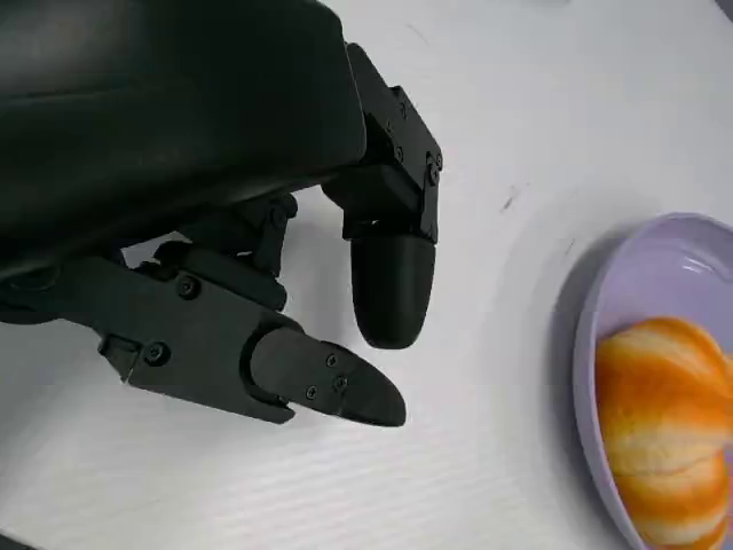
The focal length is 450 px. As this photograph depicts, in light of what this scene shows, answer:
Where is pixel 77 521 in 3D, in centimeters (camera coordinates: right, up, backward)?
(-9.7, -8.1, -14.6)

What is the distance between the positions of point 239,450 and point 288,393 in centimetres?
8.7

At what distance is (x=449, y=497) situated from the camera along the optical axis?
0.20 meters

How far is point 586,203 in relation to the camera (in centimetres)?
25.6

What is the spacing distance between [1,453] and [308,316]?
0.359 ft

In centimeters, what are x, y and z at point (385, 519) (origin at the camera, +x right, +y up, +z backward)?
(0.5, -10.0, -18.3)

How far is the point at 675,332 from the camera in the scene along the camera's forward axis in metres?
0.21

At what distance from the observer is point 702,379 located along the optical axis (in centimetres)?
19.9

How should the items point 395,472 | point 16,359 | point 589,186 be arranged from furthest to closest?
1. point 589,186
2. point 395,472
3. point 16,359

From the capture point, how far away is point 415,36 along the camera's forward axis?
0.756 ft

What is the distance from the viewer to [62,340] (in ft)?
0.50

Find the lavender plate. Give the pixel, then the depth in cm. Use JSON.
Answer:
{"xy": [584, 343], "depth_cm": 21.2}

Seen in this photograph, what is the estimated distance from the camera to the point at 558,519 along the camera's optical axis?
0.699 feet

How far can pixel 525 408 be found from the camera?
217 millimetres

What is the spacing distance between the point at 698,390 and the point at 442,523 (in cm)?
12.6

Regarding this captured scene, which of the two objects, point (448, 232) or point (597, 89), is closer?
point (448, 232)

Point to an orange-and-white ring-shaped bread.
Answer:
(665, 424)

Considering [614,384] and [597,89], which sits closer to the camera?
[614,384]
